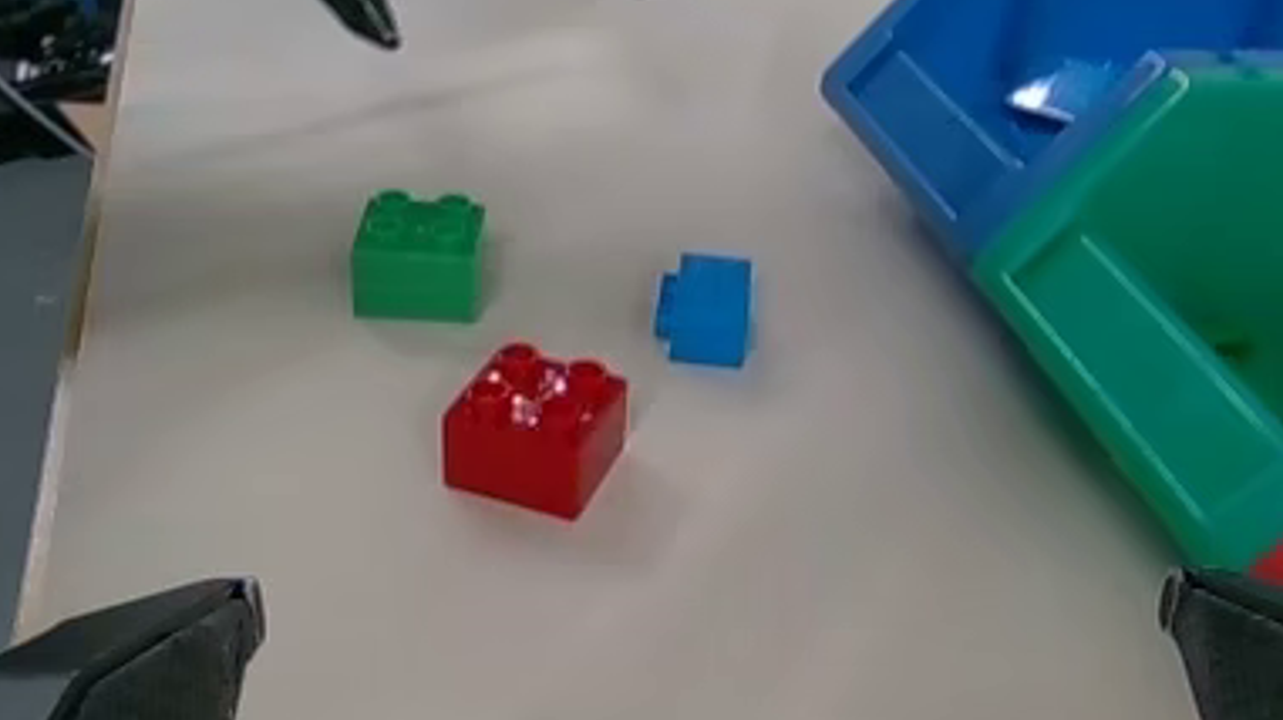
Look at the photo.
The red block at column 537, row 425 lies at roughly 27.2 centimetres from the camera.
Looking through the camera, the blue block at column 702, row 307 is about 32.8 centimetres away.
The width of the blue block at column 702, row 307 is 2.3 centimetres.
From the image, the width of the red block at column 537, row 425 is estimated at 3.6 centimetres.
